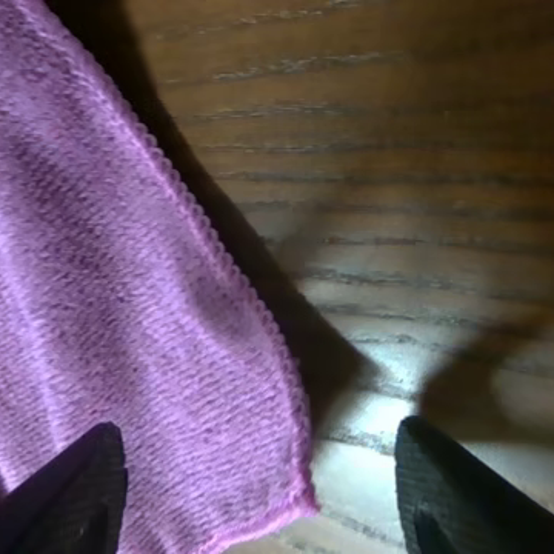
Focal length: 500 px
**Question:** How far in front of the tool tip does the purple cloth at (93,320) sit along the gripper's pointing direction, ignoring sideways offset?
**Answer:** Around 0.030 m

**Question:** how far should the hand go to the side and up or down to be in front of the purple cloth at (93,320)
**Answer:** 0.037 m left, then 0.013 m up

